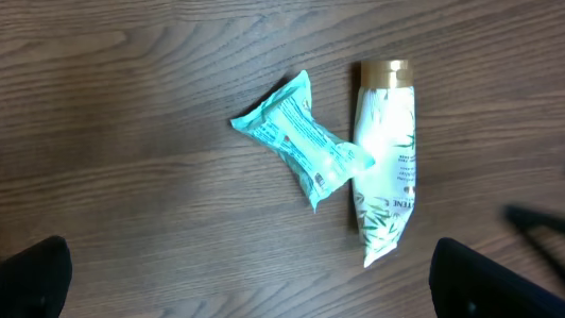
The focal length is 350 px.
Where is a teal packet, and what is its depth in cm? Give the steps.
Location: (325, 160)
Edges: (268, 98), (338, 187)
Apparent span = sqrt((338 - 268)^2 + (187 - 98)^2) = 113 px
Actual span: about 11.2 cm
Distance from the camera = focal length * actual span / apparent span = 350 * 11.2 / 113 = 34.7 cm
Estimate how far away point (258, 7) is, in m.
0.334
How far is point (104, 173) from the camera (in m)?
0.336
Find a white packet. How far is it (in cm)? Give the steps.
Location: (384, 184)
Edges: (384, 61), (384, 254)
Apparent span = 254 - 61 = 193 px
Actual span: about 19.8 cm
Distance from the camera = focal length * actual span / apparent span = 350 * 19.8 / 193 = 35.9 cm
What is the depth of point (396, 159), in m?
0.340
